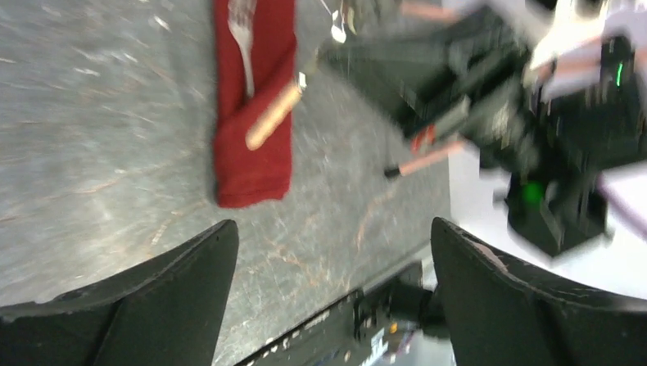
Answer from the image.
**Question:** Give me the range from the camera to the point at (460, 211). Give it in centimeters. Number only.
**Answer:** 78.9

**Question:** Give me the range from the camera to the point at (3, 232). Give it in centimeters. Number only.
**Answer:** 23.4

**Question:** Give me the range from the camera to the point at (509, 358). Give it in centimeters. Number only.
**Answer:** 8.0

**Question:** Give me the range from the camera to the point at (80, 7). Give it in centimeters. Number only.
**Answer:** 25.8

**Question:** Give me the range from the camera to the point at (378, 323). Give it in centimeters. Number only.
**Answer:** 54.8

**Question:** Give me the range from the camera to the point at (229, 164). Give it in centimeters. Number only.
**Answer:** 32.8

